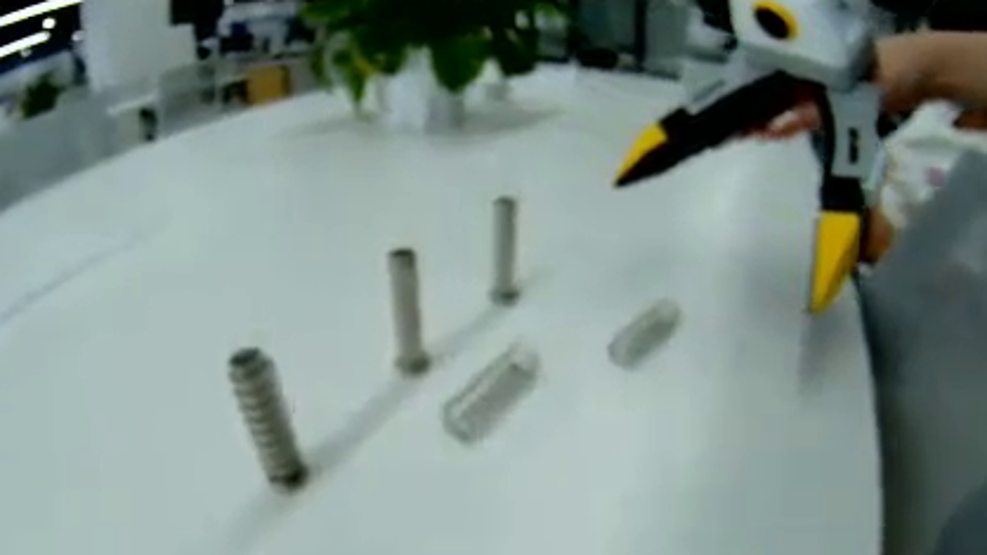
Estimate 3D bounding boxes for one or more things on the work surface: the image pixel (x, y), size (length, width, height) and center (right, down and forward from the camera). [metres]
1. gray metal rod: [260, 402], [0.015, 0.008, 0.058], [-0.075, 0.050, 0.151] m

